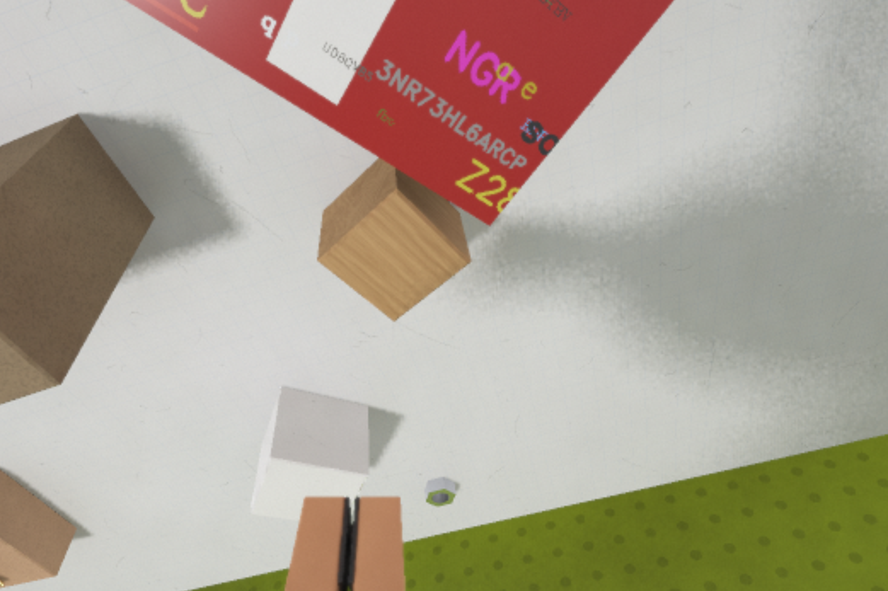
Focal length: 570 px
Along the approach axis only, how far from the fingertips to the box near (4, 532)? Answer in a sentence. The remaining forward travel before the fingers are even with the box near (4, 532) is 9.4 centimetres.
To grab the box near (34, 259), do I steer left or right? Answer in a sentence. With the gripper as reference, the box near (34, 259) sits to the left.
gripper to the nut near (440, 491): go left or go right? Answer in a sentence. Measured against the claw, the nut near (440, 491) lies right.
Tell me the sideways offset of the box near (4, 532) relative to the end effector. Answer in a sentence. The left/right displacement of the box near (4, 532) relative to the tool tip is 19.8 centimetres to the left.
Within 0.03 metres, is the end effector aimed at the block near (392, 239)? yes
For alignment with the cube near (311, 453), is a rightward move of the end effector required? no
